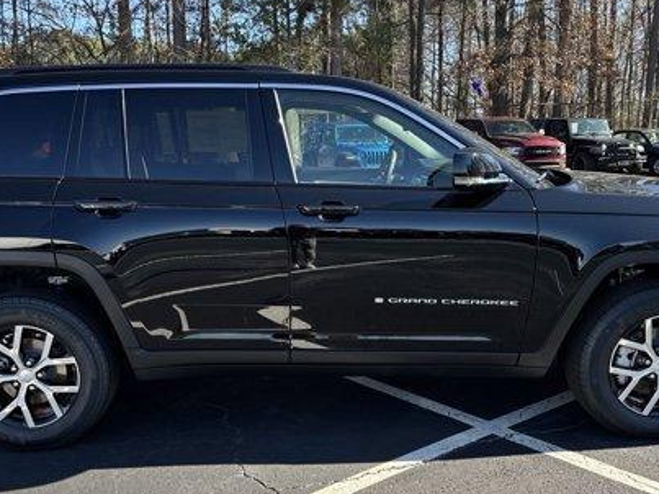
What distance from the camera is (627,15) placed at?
48.0 metres

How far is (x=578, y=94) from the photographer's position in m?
39.8

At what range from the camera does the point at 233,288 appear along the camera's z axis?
12.6ft

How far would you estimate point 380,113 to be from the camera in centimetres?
394

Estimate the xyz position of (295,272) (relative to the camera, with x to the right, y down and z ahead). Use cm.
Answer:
(-17, 13, 383)

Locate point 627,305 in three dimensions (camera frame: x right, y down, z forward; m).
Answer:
(1.52, 0.30, 3.97)

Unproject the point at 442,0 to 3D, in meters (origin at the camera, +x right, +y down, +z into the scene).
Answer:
(4.98, -10.86, 34.99)

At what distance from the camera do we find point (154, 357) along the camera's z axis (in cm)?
393

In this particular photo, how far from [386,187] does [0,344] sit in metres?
2.14

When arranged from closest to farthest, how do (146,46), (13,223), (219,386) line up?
1. (13,223)
2. (219,386)
3. (146,46)

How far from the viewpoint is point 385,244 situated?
3805 mm

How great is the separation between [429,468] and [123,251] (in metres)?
1.86

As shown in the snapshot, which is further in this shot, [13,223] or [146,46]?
[146,46]

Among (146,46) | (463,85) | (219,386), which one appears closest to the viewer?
(219,386)

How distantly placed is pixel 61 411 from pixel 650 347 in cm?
309

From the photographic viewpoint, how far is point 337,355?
3960mm

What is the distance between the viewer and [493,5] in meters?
36.1

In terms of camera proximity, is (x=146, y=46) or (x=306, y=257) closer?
(x=306, y=257)

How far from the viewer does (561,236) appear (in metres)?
3.86

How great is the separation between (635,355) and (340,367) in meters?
1.54

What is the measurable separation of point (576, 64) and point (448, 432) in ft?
105

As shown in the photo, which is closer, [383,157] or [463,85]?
[383,157]

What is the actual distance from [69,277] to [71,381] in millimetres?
558
